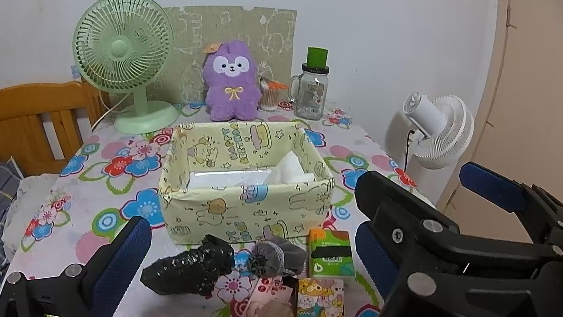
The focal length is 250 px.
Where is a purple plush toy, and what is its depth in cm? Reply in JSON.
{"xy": [230, 69], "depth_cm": 59.0}
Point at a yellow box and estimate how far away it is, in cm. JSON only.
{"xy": [234, 214], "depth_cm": 26.4}
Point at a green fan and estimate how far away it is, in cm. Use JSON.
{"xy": [123, 38], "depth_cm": 39.0}
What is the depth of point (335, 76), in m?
0.743
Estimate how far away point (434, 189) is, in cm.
114.6
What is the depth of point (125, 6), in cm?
36.9
